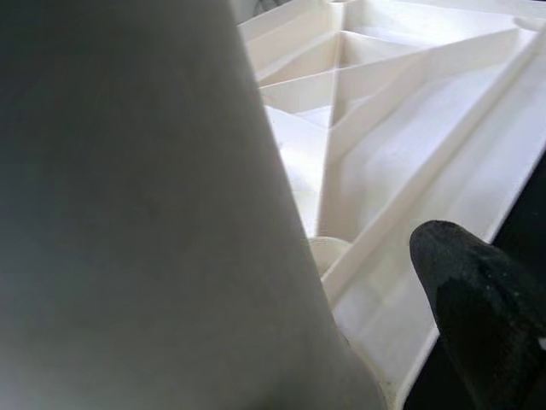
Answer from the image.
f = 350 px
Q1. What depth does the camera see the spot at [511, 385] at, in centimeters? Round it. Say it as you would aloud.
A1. six centimetres

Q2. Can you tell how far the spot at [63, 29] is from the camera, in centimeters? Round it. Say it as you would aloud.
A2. eight centimetres

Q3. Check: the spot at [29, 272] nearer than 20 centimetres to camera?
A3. yep

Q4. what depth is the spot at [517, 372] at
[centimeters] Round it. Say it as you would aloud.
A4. six centimetres

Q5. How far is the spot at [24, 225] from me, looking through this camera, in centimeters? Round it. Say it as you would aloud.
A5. ten centimetres

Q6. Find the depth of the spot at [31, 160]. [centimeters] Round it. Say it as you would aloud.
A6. ten centimetres

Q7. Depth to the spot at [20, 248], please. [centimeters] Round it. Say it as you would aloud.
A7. ten centimetres

